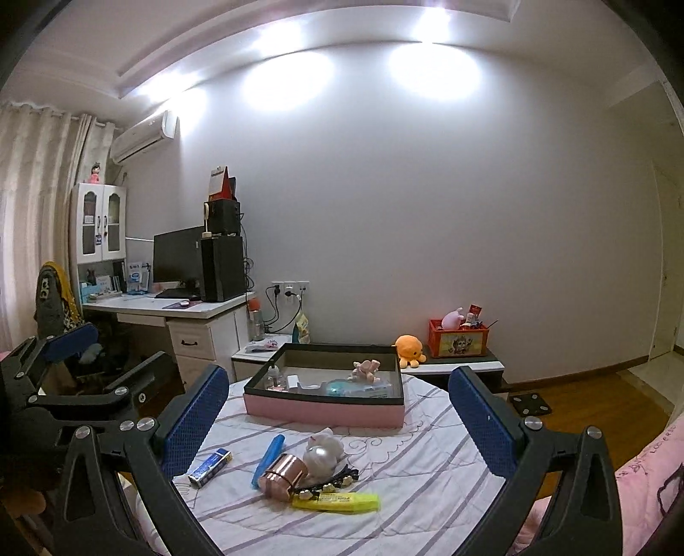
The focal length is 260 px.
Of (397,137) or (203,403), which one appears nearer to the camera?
(203,403)

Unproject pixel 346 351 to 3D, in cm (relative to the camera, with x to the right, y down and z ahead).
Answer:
(2.4, 13.7, 61.4)

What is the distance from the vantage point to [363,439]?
1.184 ft

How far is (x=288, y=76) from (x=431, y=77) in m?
0.984

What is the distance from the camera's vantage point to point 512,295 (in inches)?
54.61

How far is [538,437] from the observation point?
5.4 cm

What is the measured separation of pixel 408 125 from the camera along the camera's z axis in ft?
4.344

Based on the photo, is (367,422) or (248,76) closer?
(367,422)

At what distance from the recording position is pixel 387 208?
143.6 cm

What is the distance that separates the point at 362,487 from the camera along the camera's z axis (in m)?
0.264

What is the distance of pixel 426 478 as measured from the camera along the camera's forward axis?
0.263 meters

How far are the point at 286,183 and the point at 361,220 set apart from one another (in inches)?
20.50

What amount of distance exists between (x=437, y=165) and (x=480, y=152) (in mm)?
319

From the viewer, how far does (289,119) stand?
1.433m

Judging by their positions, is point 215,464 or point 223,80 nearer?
point 215,464

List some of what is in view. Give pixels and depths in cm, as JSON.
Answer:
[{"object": "blue pen", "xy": [268, 460], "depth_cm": 29.4}, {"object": "blue lighter", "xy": [210, 467], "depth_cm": 26.9}, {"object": "yellow highlighter", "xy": [338, 501], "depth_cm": 23.2}, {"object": "copper cup", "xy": [284, 475], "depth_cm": 25.2}]

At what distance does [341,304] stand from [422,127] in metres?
1.210

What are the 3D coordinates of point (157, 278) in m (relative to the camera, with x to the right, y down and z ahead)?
(-1.299, -0.110, 1.603)
